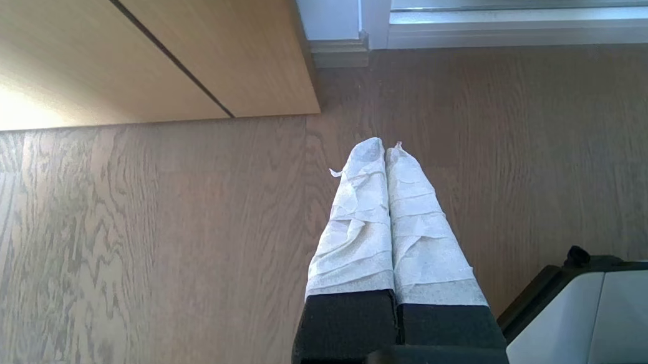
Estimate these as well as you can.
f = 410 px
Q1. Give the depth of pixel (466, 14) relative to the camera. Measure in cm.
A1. 69.6

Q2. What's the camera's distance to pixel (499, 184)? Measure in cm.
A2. 71.8

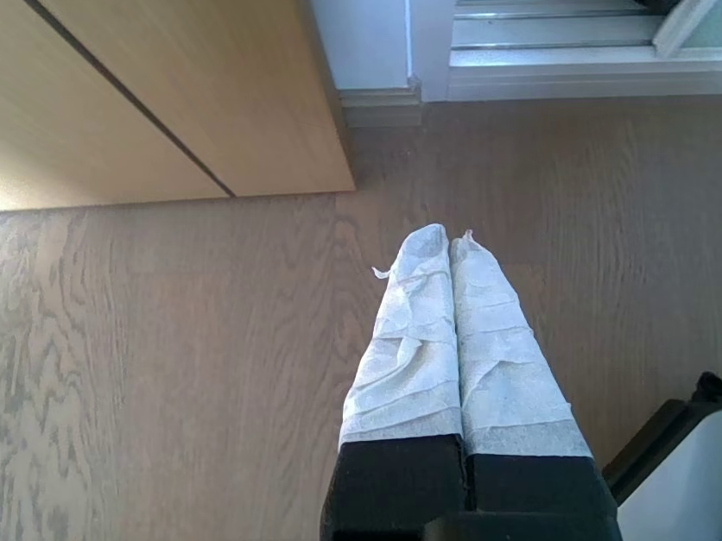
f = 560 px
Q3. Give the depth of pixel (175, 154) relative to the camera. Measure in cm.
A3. 60.1

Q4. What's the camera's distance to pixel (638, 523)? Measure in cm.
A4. 44.2

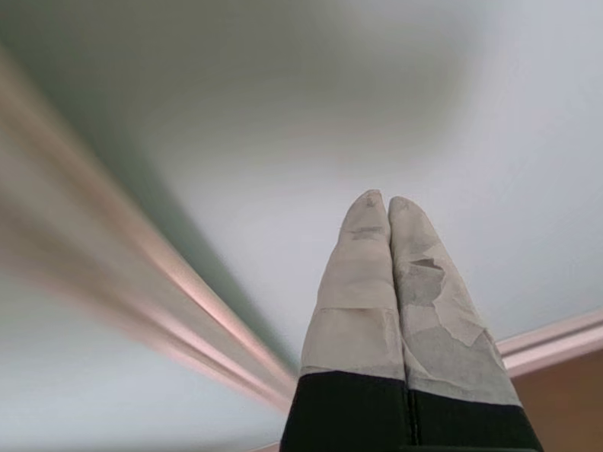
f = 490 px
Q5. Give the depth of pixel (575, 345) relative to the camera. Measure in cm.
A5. 77.5

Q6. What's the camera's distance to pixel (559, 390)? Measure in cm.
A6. 82.3

